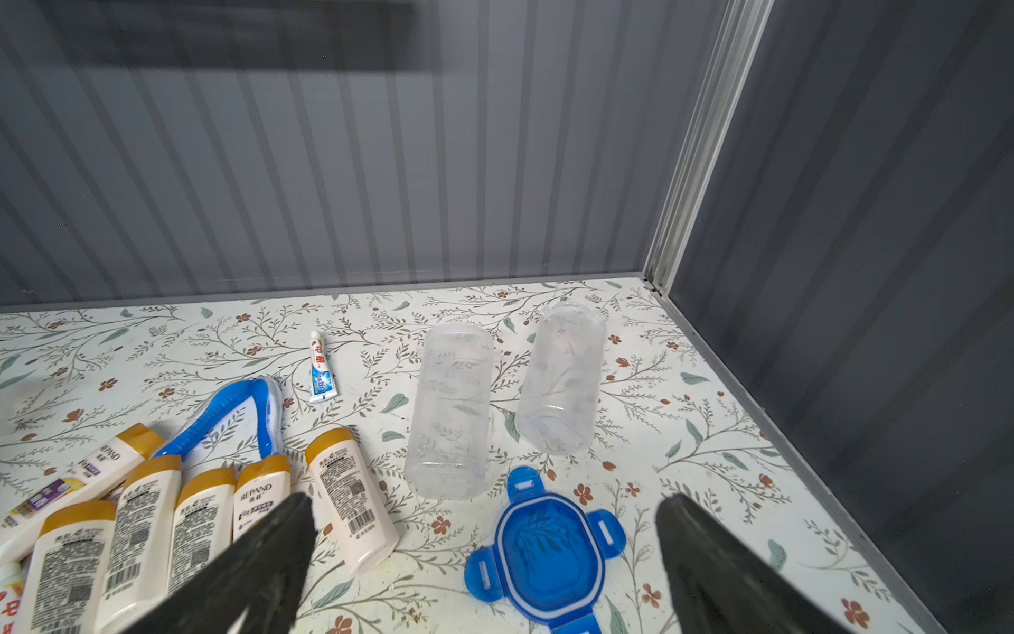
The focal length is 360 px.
So how long's the bottles?
[A] 12.1 cm
[B] 6.4 cm
Answer: A
Report the depth value at the bottles.
[A] 29.4 cm
[B] 19.6 cm
Answer: A
